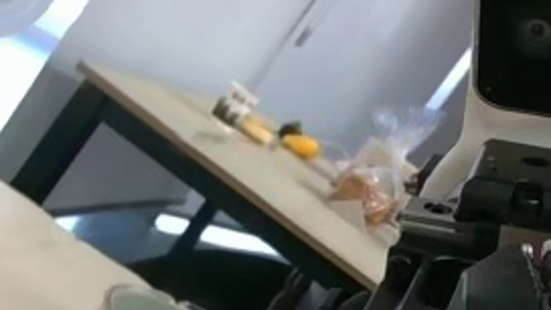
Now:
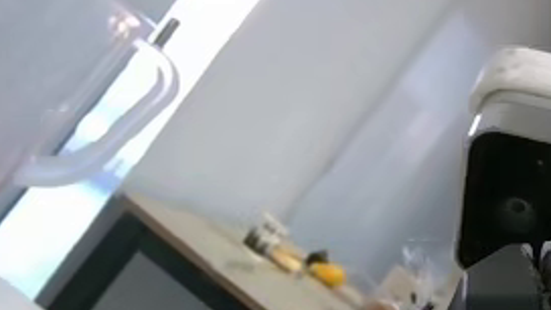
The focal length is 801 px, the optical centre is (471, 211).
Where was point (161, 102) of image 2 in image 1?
out of view
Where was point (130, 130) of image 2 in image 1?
out of view
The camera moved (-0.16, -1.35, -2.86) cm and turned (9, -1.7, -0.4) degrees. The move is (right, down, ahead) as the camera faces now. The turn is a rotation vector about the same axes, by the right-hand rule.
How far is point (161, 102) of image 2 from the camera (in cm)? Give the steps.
Match in image 1: out of view, so can't triangulate
Depth by eye ≈ 55.0 cm
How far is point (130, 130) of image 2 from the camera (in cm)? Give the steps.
Match in image 1: out of view, so can't triangulate
Depth by eye ≈ 54.5 cm
